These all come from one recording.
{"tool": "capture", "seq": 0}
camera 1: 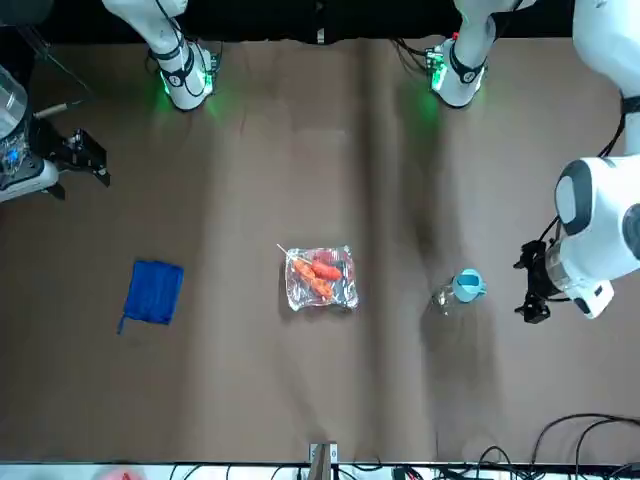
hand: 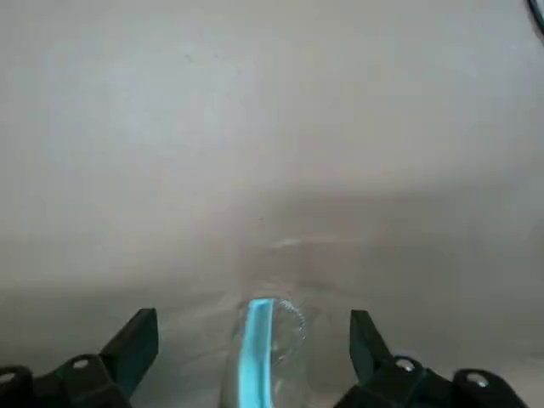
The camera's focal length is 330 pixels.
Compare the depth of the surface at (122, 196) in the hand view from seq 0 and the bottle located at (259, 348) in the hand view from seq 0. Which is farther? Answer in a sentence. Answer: Of the surface at (122, 196) in the hand view from seq 0 and the bottle located at (259, 348) in the hand view from seq 0, the one with the larger depth is the surface at (122, 196) in the hand view from seq 0.
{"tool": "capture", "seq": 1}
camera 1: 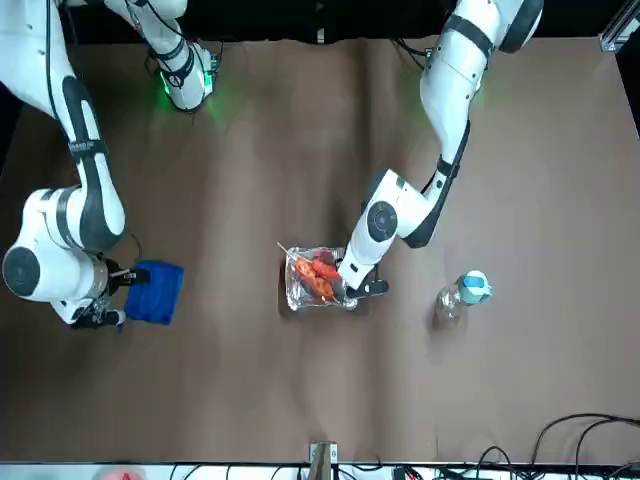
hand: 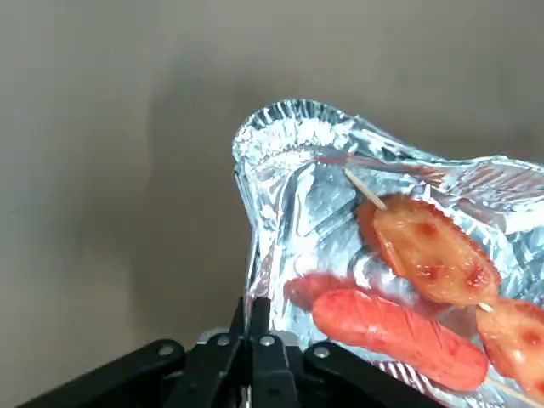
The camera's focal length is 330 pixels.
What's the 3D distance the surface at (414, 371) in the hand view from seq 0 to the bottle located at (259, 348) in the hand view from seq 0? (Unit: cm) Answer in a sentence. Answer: Measured point to point, the surface at (414, 371) in the hand view from seq 0 and the bottle located at (259, 348) in the hand view from seq 0 are 18.3 centimetres apart.
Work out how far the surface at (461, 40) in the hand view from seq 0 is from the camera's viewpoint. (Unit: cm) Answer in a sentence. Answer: By my estimate, the surface at (461, 40) in the hand view from seq 0 is 30.7 centimetres from the camera.
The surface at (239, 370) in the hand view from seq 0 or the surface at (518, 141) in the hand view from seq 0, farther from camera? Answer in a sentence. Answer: Comparing the surface at (518, 141) in the hand view from seq 0 and the surface at (239, 370) in the hand view from seq 0, the more distant object is the surface at (518, 141) in the hand view from seq 0.
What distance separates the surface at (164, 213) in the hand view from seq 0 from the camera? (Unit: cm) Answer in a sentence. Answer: The camera sees the surface at (164, 213) in the hand view from seq 0 at a depth of 35.2 centimetres.
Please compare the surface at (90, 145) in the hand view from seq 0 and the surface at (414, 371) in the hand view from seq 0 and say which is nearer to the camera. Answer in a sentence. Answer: Comparing the surface at (90, 145) in the hand view from seq 0 with the surface at (414, 371) in the hand view from seq 0, the nearer to the camera is the surface at (414, 371) in the hand view from seq 0.
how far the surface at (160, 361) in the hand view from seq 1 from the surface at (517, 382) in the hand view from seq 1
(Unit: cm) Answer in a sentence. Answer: The distance from the surface at (160, 361) in the hand view from seq 1 to the surface at (517, 382) in the hand view from seq 1 is 17.4 centimetres.
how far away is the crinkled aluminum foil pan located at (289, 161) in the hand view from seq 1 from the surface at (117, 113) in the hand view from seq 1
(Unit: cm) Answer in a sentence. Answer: The distance separating the surface at (117, 113) in the hand view from seq 1 and the crinkled aluminum foil pan located at (289, 161) in the hand view from seq 1 is roughly 8.2 centimetres.
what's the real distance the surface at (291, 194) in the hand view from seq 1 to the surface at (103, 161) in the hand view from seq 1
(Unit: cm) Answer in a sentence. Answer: The 3D distance between the surface at (291, 194) in the hand view from seq 1 and the surface at (103, 161) in the hand view from seq 1 comes to 9.0 centimetres.
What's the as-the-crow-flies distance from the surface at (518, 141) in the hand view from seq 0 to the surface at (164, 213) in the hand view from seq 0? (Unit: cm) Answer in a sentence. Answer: Measured point to point, the surface at (518, 141) in the hand view from seq 0 and the surface at (164, 213) in the hand view from seq 0 are 36.6 centimetres apart.
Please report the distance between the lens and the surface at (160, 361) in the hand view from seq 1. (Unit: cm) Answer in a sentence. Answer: The surface at (160, 361) in the hand view from seq 1 lies at roughly 9.8 centimetres from the camera.
